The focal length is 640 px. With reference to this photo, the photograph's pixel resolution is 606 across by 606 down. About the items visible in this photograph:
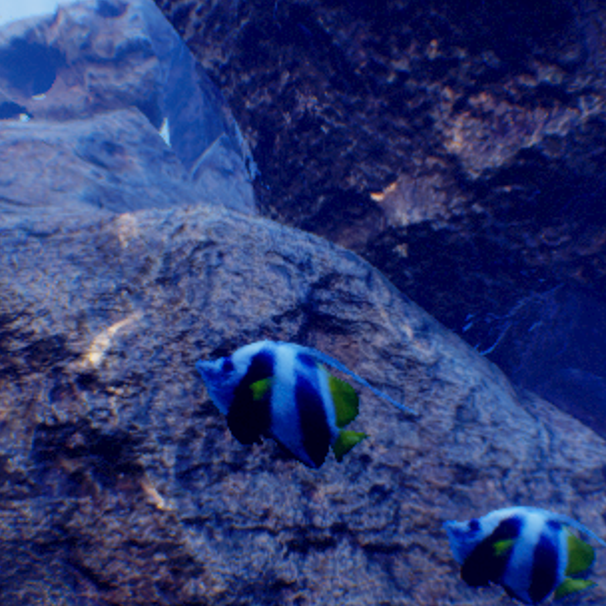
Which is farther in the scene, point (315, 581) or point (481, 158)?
point (481, 158)

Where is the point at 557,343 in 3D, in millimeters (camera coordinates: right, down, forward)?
(1858, 314, 4708)

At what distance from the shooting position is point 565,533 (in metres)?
2.63

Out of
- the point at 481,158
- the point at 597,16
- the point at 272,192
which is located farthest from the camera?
the point at 272,192

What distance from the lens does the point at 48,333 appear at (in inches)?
123

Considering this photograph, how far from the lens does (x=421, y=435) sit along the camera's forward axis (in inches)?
141

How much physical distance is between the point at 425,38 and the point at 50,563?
10.6 ft

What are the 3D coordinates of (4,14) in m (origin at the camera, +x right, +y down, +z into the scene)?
(-32.99, -31.53, 71.72)

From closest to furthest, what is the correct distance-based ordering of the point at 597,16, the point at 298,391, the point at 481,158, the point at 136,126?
the point at 298,391, the point at 597,16, the point at 481,158, the point at 136,126

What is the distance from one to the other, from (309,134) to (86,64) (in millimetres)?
3519

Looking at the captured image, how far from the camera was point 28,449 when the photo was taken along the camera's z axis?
10.00 feet

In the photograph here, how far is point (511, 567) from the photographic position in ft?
9.07

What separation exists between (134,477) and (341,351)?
1.28 meters

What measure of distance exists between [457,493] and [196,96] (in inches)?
223

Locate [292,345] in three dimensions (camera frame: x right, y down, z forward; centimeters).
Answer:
(-4, 17, 241)

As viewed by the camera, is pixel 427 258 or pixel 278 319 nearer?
pixel 278 319

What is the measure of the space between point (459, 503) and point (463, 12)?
8.37 ft

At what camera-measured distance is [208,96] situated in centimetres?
591

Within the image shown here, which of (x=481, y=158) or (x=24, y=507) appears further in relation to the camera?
(x=481, y=158)

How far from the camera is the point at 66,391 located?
3.07 metres

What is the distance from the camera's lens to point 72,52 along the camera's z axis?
6277 millimetres

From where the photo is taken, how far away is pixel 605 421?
474 cm

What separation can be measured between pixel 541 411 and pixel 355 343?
5.33ft
